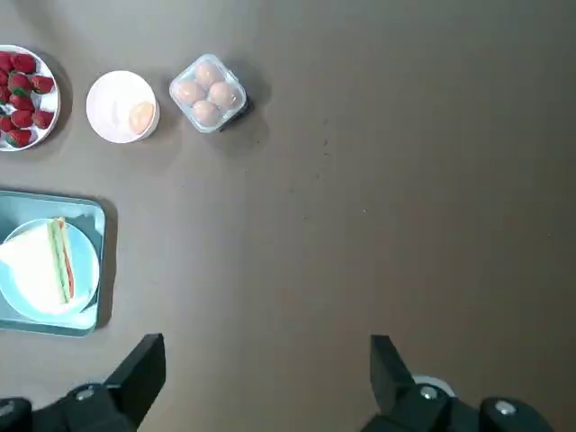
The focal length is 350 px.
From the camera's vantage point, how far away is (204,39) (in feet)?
1.984

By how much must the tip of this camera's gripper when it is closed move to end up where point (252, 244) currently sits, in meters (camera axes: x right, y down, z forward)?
(-0.057, -0.007, 0.463)

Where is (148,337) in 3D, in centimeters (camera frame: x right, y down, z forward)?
(-5.4, 4.6, 13.2)

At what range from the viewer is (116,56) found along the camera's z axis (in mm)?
613

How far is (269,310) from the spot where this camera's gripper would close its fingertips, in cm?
48.2

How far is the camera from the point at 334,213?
61.0 cm

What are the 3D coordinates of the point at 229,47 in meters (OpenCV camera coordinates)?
(-0.105, -0.297, 0.603)

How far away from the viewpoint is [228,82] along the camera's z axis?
56.4 cm

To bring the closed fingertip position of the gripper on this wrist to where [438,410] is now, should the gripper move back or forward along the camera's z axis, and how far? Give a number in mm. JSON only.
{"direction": "back", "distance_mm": 67}

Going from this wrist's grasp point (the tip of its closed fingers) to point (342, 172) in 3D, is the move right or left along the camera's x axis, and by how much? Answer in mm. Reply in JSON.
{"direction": "right", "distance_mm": 101}

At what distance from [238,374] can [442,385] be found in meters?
0.365

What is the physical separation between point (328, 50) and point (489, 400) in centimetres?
60.5

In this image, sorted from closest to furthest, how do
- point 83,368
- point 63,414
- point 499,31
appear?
point 63,414, point 499,31, point 83,368

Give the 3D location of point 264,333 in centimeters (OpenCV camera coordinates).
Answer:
(-4.5, 20.9, 62.6)

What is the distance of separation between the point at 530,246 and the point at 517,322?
136 mm

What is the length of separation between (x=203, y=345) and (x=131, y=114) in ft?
1.390

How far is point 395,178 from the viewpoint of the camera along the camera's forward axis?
0.602 m

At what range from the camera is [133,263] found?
0.630 m

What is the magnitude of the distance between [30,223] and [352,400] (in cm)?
65.2

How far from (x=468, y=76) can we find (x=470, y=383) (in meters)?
0.535

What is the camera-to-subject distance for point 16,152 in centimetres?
62.9

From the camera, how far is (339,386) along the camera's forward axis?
2.048 feet

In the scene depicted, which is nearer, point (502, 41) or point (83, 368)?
point (502, 41)

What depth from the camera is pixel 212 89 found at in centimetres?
55.6

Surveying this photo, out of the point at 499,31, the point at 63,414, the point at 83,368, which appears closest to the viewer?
the point at 63,414

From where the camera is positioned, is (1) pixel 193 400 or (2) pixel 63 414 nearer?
(2) pixel 63 414
